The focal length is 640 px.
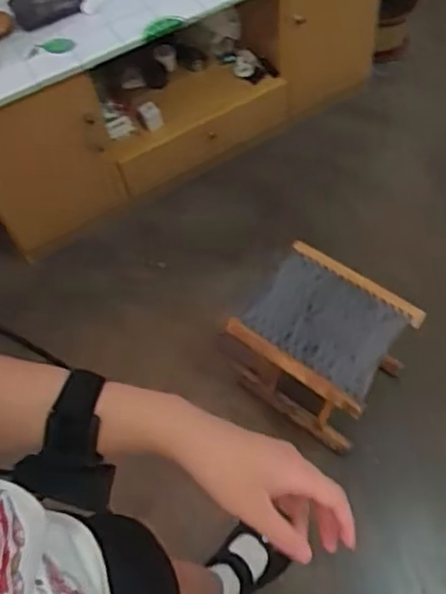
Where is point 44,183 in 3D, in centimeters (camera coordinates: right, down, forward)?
(-40.6, -26.2, 147.0)

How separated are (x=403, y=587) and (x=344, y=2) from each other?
4.110 feet

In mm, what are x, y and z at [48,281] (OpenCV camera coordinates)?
(-458, -46, 1737)

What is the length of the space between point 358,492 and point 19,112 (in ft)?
3.433

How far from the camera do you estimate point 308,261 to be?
52.35 inches

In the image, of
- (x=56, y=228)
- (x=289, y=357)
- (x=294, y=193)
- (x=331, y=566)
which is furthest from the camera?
(x=294, y=193)

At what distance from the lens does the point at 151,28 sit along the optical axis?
129.4 cm

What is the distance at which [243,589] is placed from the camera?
49.73 inches

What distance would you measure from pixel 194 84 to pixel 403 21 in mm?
695

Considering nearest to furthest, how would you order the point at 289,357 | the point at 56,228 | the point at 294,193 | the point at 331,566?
the point at 289,357 → the point at 331,566 → the point at 56,228 → the point at 294,193

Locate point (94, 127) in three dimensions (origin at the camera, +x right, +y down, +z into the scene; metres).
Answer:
(-0.284, -0.377, 1.402)

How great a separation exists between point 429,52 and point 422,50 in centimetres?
2.4

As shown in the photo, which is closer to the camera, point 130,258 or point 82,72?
point 82,72

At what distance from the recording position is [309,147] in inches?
71.46

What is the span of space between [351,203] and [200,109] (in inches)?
19.62

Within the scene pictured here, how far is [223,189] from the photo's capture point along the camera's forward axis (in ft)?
5.642

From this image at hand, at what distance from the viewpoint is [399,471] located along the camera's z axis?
4.551 ft

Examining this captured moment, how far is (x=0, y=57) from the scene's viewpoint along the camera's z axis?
127.0 centimetres

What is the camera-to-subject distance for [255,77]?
5.330ft

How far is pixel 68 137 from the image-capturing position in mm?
1401

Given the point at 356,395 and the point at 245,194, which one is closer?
the point at 356,395

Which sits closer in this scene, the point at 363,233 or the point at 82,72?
the point at 82,72

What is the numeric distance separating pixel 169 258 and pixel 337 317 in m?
0.568
